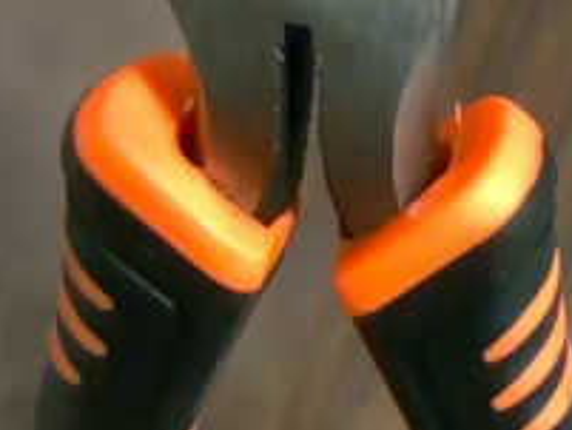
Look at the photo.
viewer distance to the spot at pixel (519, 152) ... 74 mm.
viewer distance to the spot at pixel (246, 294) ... 82 mm.
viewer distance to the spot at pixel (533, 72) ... 138 mm.
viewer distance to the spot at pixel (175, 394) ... 86 mm.
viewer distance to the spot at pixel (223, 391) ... 161 mm.
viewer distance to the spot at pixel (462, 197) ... 73 mm.
